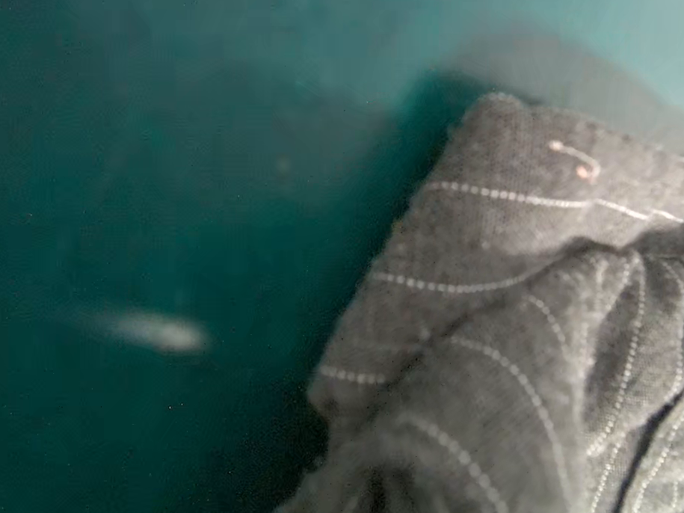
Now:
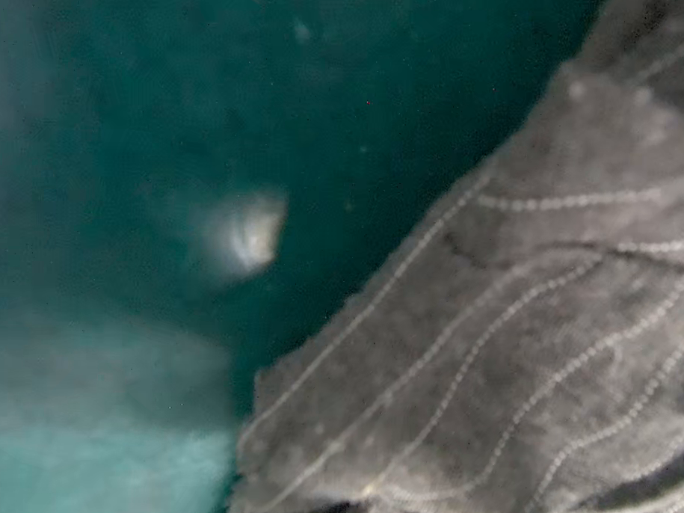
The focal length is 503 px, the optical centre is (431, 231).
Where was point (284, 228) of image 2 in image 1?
moved
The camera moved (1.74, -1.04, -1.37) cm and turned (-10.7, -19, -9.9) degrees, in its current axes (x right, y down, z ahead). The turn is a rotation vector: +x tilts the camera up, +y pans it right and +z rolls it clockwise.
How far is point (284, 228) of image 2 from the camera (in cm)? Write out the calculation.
Same point in image 1: it moved, so can't triangulate
Estimated depth ≈ 6.3 cm
